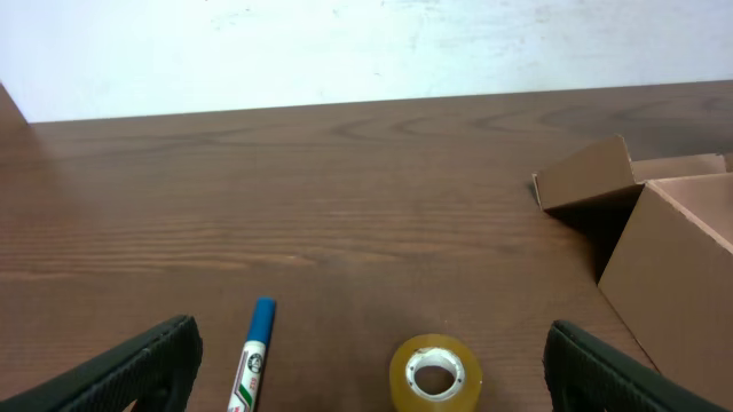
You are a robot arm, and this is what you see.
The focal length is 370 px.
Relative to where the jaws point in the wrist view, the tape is 11.5 cm down.
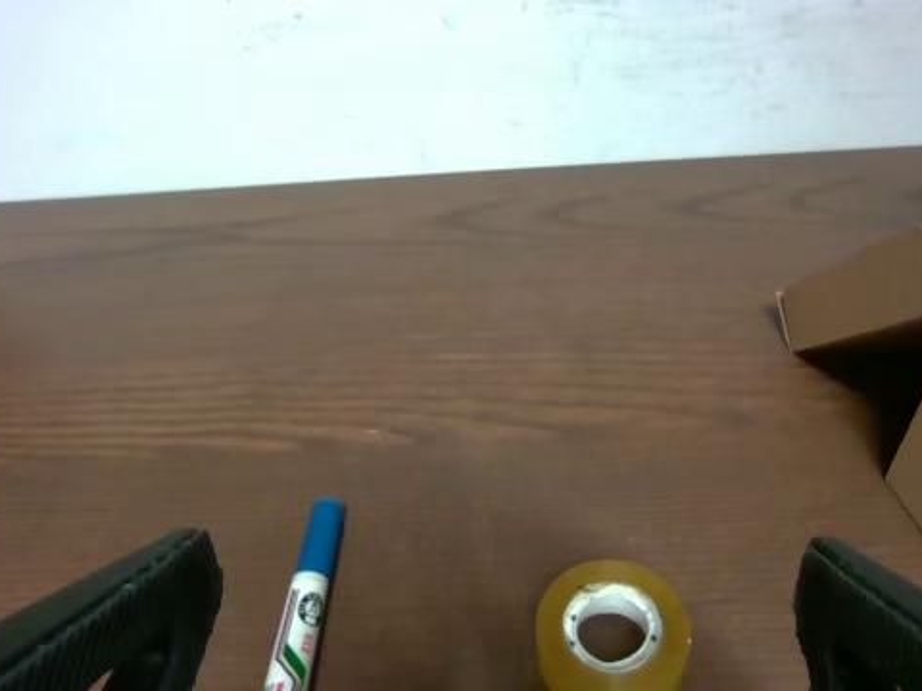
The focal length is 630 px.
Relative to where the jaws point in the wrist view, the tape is 11.5 cm down.
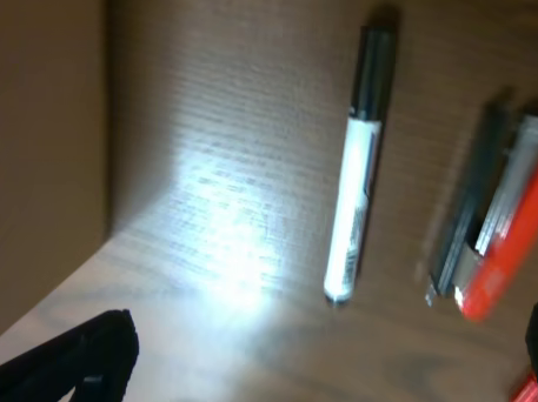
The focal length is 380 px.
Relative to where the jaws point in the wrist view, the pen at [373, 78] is 5.0 cm up.
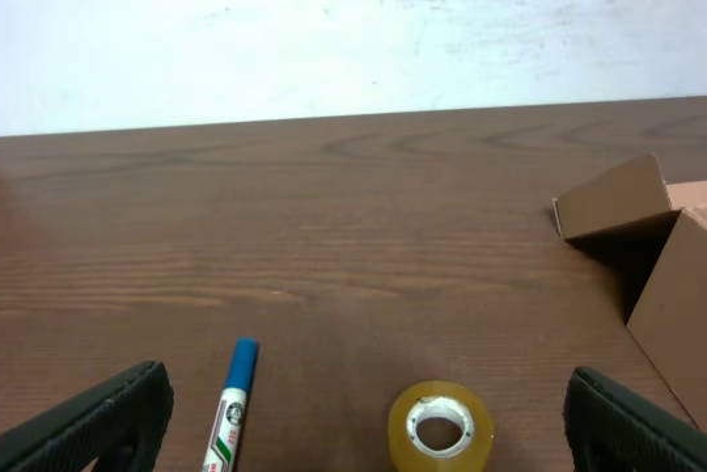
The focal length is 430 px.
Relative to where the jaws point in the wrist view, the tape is 11.5 cm down.
